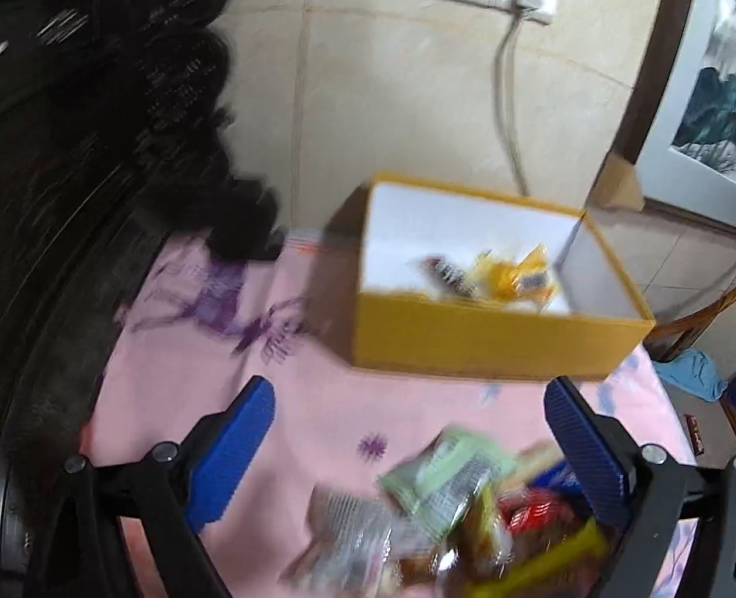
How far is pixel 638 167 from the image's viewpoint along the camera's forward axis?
41.9cm

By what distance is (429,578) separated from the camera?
220 mm

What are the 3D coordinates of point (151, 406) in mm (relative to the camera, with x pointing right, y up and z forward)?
(-227, -112, 314)

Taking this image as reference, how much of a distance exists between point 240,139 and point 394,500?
46.1 cm

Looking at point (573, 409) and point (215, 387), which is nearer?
point (573, 409)

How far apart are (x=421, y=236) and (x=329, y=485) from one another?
36.0 cm

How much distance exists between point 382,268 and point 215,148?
0.272 metres

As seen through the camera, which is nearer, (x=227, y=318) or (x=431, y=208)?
(x=227, y=318)

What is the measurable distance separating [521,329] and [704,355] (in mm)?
945

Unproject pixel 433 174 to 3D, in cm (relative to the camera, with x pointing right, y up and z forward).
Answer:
(9.1, 17.7, 48.5)

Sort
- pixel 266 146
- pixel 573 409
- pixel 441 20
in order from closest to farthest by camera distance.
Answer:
1. pixel 573 409
2. pixel 441 20
3. pixel 266 146

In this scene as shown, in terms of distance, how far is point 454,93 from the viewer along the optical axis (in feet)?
1.304

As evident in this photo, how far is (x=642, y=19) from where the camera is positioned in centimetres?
27.6

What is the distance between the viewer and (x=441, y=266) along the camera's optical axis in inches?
18.73

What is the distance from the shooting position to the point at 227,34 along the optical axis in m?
0.327

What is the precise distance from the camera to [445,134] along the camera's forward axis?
44.0cm

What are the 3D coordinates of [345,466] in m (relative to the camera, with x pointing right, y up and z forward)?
(-0.023, -0.153, 0.306)

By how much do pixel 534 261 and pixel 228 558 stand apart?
48.7 cm

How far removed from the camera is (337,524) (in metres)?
0.235

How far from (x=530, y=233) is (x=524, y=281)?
0.329 ft

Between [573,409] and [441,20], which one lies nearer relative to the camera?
[573,409]

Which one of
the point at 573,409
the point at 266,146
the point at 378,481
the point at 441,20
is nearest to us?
the point at 573,409

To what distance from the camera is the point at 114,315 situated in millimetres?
307
